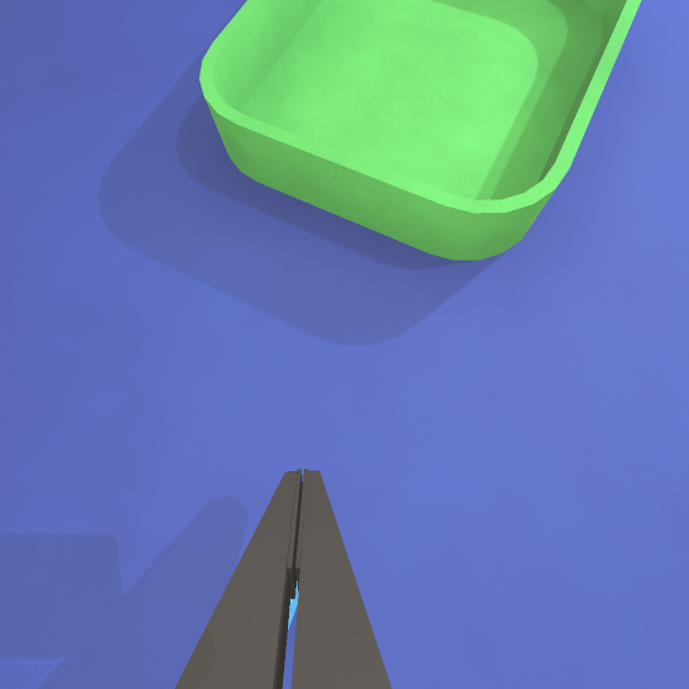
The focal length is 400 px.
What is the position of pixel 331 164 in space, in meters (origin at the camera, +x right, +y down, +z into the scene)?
(-0.005, -0.070, 0.158)

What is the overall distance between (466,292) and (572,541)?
0.332 ft

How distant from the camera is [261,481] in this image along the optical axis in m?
0.15

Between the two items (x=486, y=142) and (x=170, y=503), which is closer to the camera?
(x=170, y=503)

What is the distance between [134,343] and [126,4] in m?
0.22

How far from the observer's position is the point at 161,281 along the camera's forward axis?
0.18m

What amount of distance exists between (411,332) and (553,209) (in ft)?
0.29

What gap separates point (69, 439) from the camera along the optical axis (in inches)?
6.35

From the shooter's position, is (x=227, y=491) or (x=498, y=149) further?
(x=498, y=149)

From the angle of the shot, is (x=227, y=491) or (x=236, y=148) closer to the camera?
(x=227, y=491)

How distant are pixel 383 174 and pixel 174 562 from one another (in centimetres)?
16.3

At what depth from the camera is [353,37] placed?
220mm

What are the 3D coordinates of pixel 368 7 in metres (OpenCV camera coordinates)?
(0.013, -0.189, 0.226)

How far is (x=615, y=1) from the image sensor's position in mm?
203

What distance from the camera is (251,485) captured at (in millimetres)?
153

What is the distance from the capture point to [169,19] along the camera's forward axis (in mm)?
235

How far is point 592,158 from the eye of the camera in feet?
0.63
